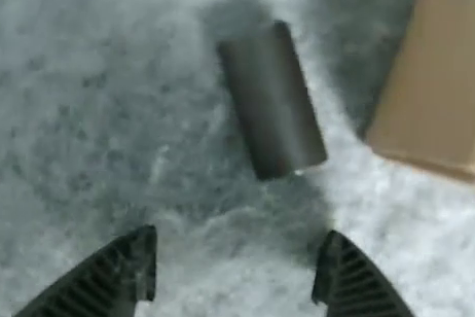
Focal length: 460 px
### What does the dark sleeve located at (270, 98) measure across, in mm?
roughly 17 millimetres

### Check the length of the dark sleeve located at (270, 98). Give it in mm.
roughly 33 millimetres

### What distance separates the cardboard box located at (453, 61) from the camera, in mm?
roughly 87 millimetres

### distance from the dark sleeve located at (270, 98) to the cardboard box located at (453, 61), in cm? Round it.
roughly 4 centimetres

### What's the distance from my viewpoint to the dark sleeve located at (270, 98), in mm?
roughly 107 millimetres

